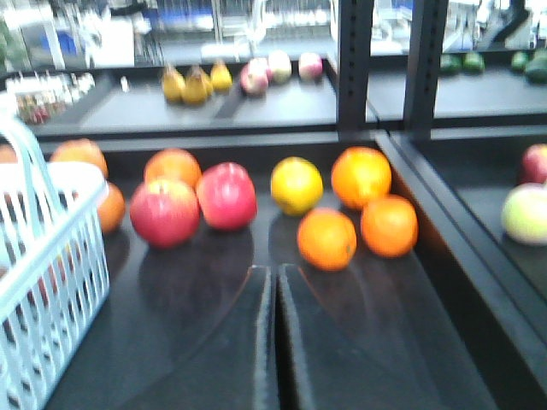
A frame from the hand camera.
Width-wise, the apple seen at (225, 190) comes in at 7.9cm.
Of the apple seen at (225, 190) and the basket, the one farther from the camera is the apple.
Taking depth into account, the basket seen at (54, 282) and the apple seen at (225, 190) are 25.2cm apart.
